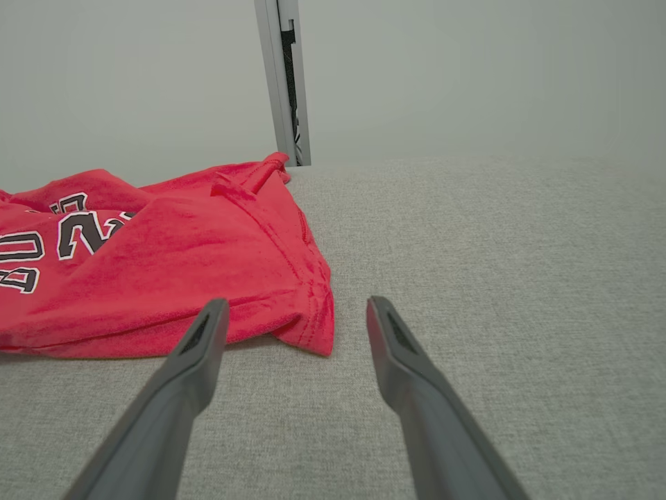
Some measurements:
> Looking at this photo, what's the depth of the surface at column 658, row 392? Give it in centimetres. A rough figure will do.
16 centimetres.
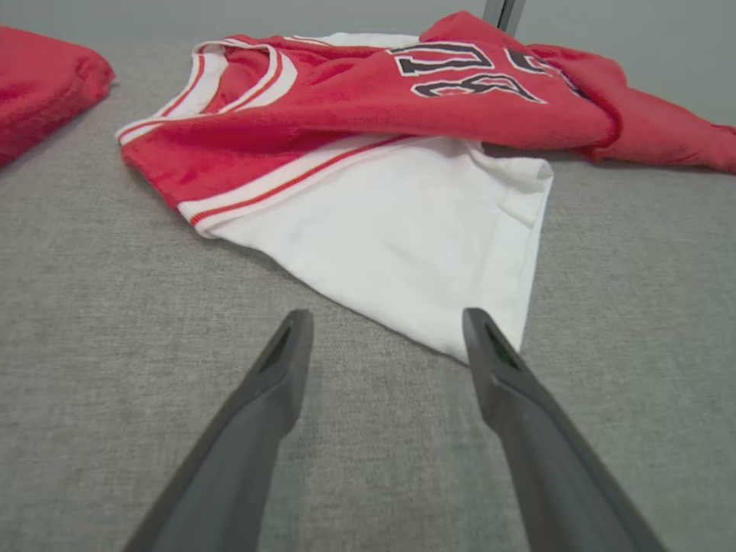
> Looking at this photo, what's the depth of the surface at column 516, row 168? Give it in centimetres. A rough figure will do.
18 centimetres.
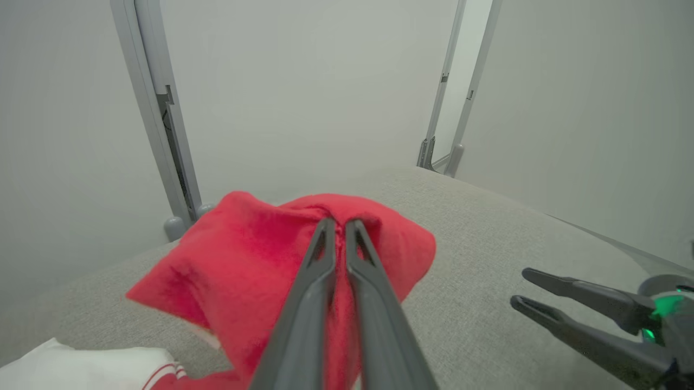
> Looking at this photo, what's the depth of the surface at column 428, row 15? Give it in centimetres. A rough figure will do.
85 centimetres.
